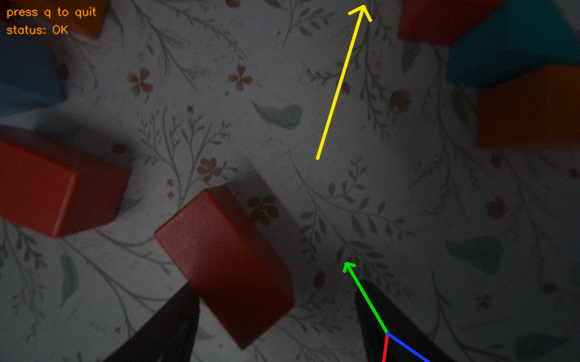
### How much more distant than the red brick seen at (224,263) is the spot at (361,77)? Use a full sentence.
The spot at (361,77) sits deeper in the scene than the red brick seen at (224,263), by 1.1 inches.

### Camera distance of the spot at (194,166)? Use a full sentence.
The z-distance from the camera to the spot at (194,166) is 4.4 inches.

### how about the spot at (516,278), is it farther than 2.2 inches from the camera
yes

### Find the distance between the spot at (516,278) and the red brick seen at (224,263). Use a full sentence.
A string stretched from the spot at (516,278) to the red brick seen at (224,263) would measure 6.2 inches.

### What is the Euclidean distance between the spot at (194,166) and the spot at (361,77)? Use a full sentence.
distance from the spot at (194,166) to the spot at (361,77) is roughly 4.0 inches

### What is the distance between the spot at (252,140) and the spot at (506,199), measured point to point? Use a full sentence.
The vector from the spot at (252,140) to the spot at (506,199) has a length of 5.7 inches.

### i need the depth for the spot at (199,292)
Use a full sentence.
In camera coordinates, the spot at (199,292) has a depth of 3.3 inches.

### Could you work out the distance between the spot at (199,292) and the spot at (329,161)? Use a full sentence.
The real-world distance between the spot at (199,292) and the spot at (329,161) is approximately 3.3 inches.

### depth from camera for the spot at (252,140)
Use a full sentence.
The spot at (252,140) lies at roughly 4.4 inches from the camera.

